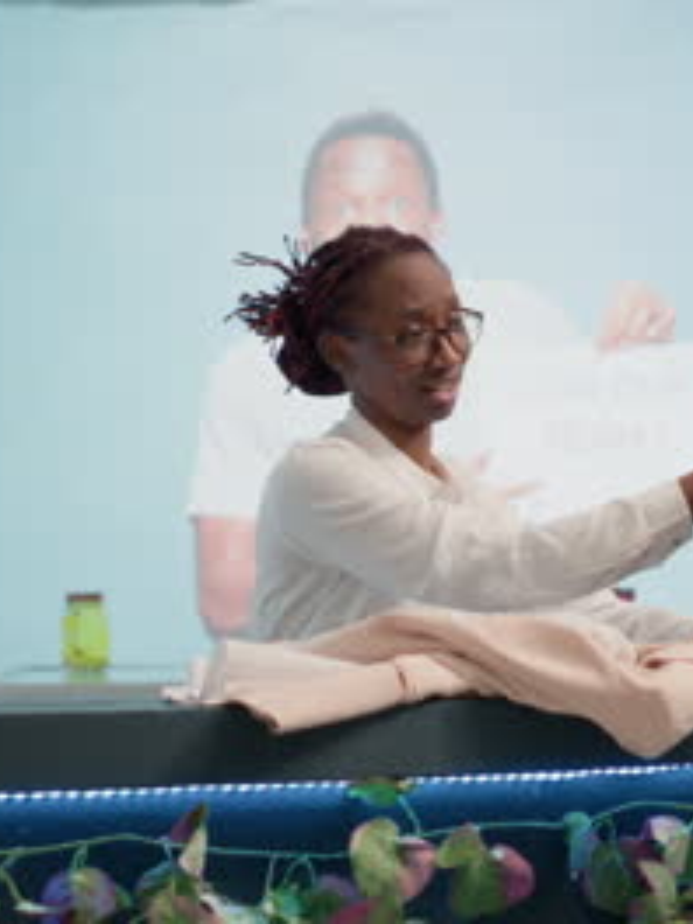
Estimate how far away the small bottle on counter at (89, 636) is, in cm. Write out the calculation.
Endpoints: (86, 591), (86, 671)
True span ~ 21.2 cm
Apparent span = 671 - 591 = 80 px
Focal length ~ 2110 px
Distance from the camera = focal length * true span / apparent span = 2110 * 21.2 / 80 = 559.1 cm
